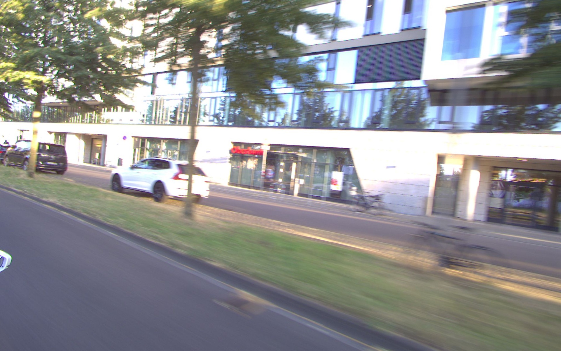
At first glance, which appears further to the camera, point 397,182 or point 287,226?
point 397,182

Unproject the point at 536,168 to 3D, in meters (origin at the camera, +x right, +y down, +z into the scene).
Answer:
(13.72, -0.76, 15.52)

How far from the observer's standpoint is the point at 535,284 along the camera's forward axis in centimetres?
560

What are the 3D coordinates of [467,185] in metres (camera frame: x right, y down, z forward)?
(10.95, 0.10, 17.01)

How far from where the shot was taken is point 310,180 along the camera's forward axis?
2383cm

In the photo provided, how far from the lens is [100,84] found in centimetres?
1357

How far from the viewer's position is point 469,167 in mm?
16962

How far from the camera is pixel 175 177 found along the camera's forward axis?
10474 millimetres

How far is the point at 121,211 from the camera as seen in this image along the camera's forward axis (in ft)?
23.7

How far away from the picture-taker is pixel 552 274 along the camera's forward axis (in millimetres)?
6731

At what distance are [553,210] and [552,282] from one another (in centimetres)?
1426

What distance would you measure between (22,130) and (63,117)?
13.5m

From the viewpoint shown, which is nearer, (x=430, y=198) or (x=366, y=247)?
(x=366, y=247)

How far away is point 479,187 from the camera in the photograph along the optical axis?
55.0ft

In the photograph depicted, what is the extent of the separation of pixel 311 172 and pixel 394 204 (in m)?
6.11

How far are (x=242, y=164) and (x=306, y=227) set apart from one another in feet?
48.4

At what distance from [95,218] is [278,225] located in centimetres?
494

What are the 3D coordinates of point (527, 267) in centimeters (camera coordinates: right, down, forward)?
(612, 201, 718)

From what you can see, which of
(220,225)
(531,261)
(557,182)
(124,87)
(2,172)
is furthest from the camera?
(557,182)

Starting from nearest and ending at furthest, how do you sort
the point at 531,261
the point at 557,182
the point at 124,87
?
the point at 531,261, the point at 124,87, the point at 557,182

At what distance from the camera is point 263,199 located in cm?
1663

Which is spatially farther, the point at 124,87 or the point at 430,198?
the point at 430,198

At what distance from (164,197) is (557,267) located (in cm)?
1194
